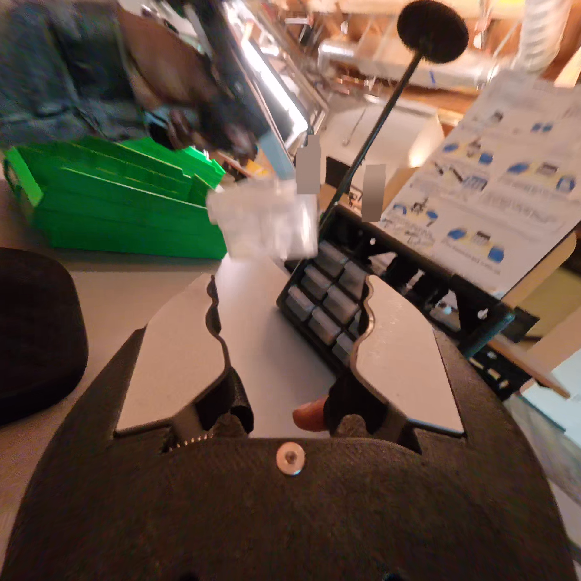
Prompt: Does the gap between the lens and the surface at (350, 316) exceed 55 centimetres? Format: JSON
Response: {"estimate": false}

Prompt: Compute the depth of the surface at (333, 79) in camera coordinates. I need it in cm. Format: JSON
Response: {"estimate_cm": 442.2}

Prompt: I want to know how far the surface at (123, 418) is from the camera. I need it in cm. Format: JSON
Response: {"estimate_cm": 6.0}

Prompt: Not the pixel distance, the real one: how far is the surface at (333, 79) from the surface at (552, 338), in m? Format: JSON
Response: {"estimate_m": 5.849}

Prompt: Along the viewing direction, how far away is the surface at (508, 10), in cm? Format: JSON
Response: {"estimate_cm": 221.0}

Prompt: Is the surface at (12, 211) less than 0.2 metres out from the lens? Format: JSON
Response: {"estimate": false}

